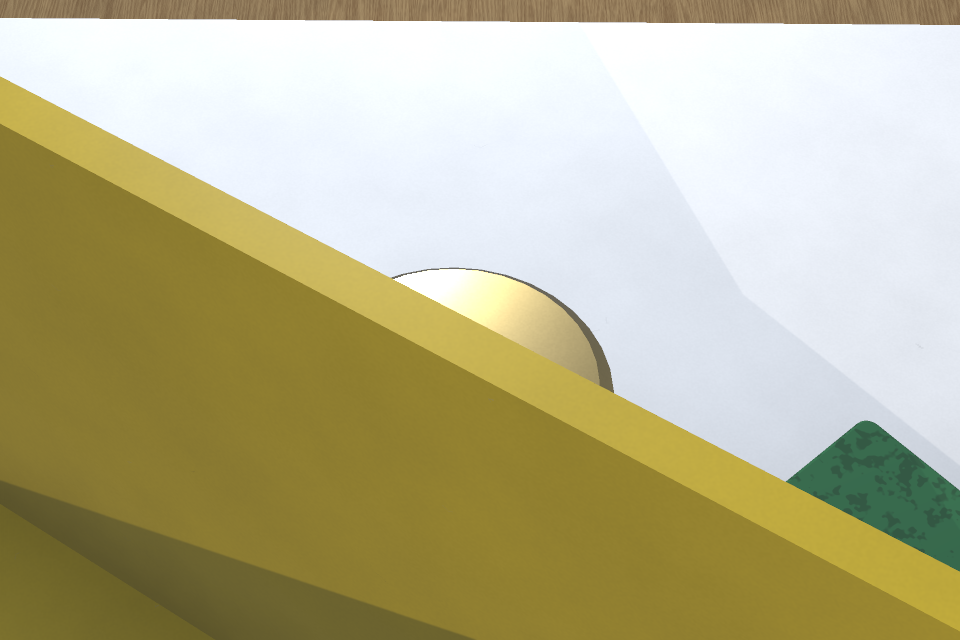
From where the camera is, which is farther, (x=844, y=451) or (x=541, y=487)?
(x=844, y=451)

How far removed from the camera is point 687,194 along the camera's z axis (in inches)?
21.04

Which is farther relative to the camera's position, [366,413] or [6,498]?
[6,498]

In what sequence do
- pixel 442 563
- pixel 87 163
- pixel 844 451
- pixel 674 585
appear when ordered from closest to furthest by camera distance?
pixel 674 585 → pixel 87 163 → pixel 442 563 → pixel 844 451

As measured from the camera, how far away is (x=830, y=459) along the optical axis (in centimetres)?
42.8

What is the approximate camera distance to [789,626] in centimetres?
27.1

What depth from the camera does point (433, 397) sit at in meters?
0.29

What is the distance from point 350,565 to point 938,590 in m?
0.14

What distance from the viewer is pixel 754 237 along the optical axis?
1.716ft

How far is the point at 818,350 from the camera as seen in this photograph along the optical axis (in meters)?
0.49

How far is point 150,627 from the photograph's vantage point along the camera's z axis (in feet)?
1.42

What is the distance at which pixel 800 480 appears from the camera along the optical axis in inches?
16.70

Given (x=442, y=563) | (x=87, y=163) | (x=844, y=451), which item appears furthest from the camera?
(x=844, y=451)

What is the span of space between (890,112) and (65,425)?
301mm

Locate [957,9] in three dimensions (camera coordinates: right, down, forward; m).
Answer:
(0.467, -0.303, 1.656)

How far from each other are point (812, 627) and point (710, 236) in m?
0.27

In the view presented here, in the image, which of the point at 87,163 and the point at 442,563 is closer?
the point at 87,163

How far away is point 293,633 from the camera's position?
39.6 centimetres

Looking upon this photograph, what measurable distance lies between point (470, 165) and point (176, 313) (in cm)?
23.2

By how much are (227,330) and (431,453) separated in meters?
0.05

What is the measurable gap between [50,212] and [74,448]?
0.09 metres

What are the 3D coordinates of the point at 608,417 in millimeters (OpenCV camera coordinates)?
(20, 16, 269)

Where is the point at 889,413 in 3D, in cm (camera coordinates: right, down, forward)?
(11.6, 2.7, 48.1)
